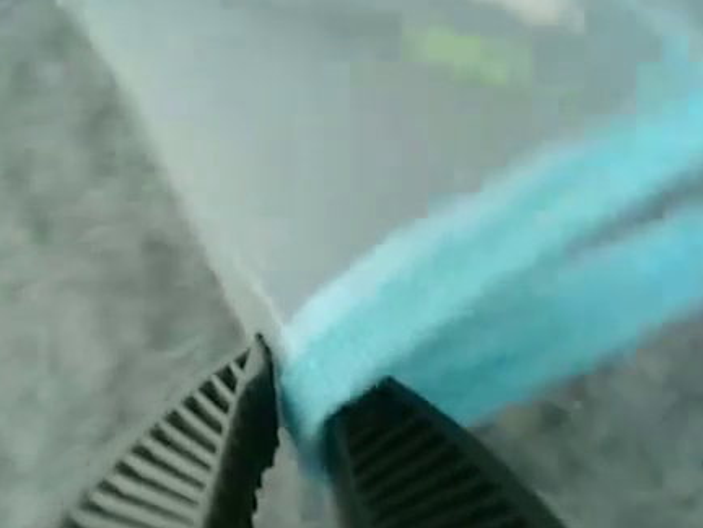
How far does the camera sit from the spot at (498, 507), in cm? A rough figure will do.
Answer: Roughly 8 cm from the viewpoint.
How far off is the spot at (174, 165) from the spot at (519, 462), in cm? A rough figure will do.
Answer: approx 10 cm
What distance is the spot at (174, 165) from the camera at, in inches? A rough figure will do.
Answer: Depth: 6 in.
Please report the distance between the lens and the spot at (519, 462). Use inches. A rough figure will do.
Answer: I'd say 6 in.
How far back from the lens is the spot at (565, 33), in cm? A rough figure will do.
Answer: 16 cm or so.
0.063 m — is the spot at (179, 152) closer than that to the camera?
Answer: nope
